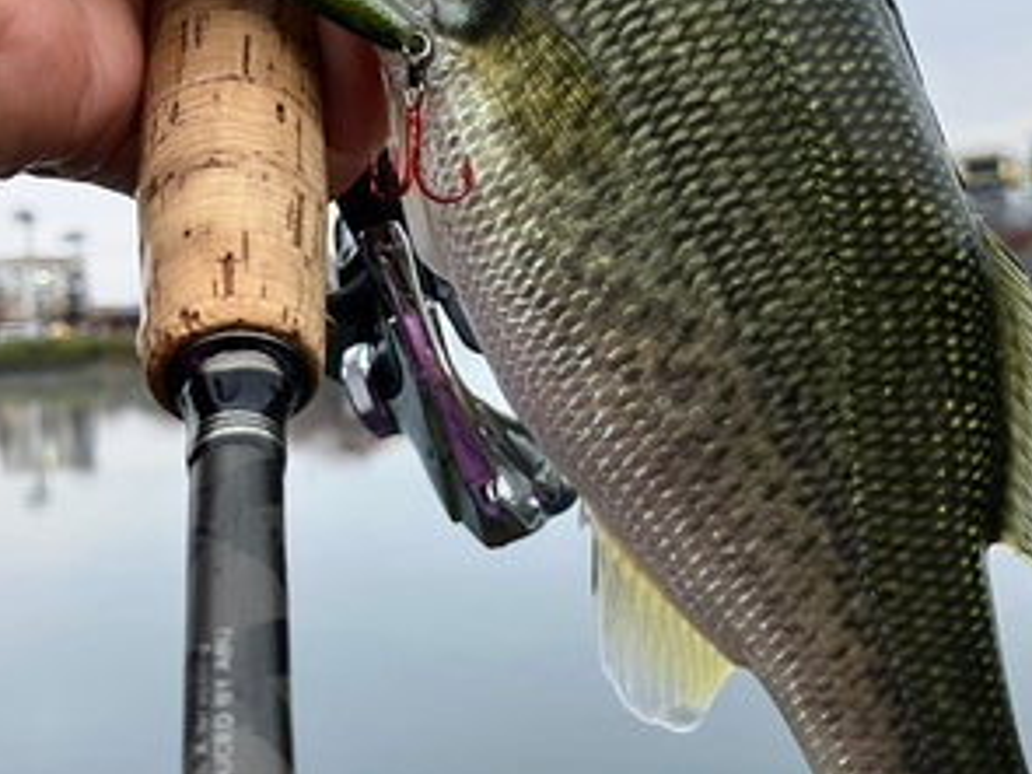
1. How long is the treble hook seen at (x=414, y=141) in actual size?
2.6 cm
2. If you measured straight from the treble hook seen at (x=414, y=141) to the cork rod grip seen at (x=229, y=162) with a ruler, what would you get?
3.1 cm
